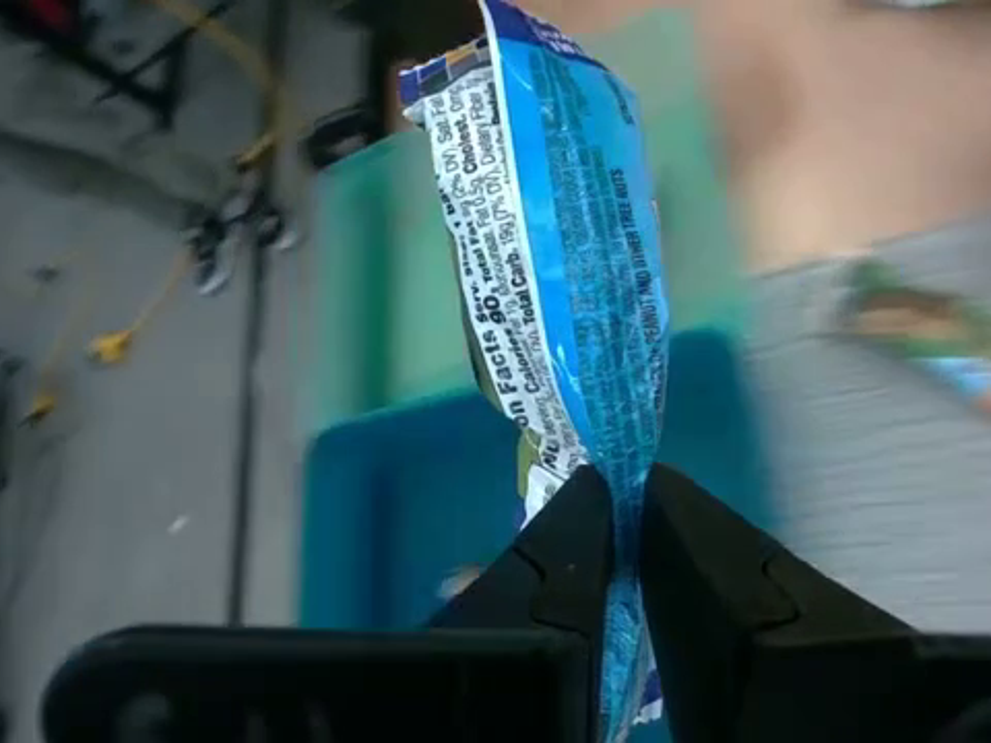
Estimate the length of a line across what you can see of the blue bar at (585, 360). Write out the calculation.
Physical size ~ 3.0 cm
Edge pixels: (485, 389), (668, 338)
Size in pixels = sqrt((668 - 485)**2 + (389 - 338)**2) = 190 px
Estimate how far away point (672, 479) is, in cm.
9.6
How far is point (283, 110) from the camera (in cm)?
226.7
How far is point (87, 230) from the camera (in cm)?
279.3
